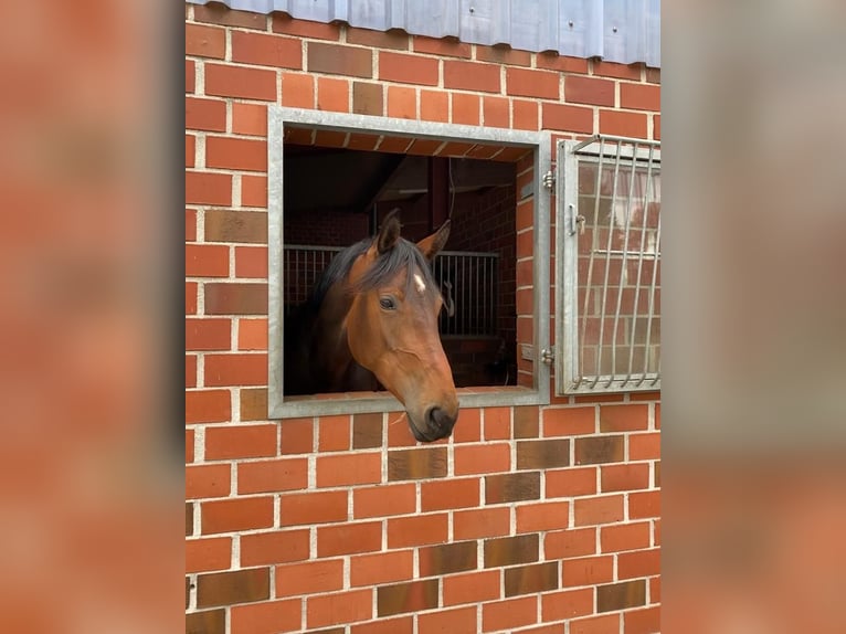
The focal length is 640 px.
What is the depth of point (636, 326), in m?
2.386
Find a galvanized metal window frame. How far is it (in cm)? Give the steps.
Pixel: (276, 252)
Endpoints: (387, 117), (400, 409)
Span in the image = √((400 - 387)² + (409 - 117)²) = 292 px
Actual span ≈ 97.7 cm
Distance from the camera = focal length × actual span / span in the image = 640 × 97.7 / 292 = 214.1 cm
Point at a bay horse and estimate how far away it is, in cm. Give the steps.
Pixel: (377, 329)
Endpoints: (361, 241), (419, 440)
Span in the image = √((419 - 361)² + (440 - 241)²) = 207 px
Actual span ≈ 70.9 cm
Distance from the camera = focal length × actual span / span in the image = 640 × 70.9 / 207 = 219.2 cm
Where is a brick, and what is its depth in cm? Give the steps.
Pixel: (266, 50)
Endpoints: (232, 44), (302, 55)
Span in the image = √((302 - 232)² + (55 - 44)²) = 71 px
Actual span ≈ 22.4 cm
Distance from the camera = focal length × actual span / span in the image = 640 × 22.4 / 71 = 201.9 cm
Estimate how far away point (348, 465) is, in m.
2.166
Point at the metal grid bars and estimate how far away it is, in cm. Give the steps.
Pixel: (611, 266)
Endpoints: (609, 390), (611, 138)
Span in the image = √((611 - 609)² + (390 - 138)²) = 252 px
Actual span ≈ 91.0 cm
Distance from the camera = focal length × actual span / span in the image = 640 × 91.0 / 252 = 231.1 cm
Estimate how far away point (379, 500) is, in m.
2.197
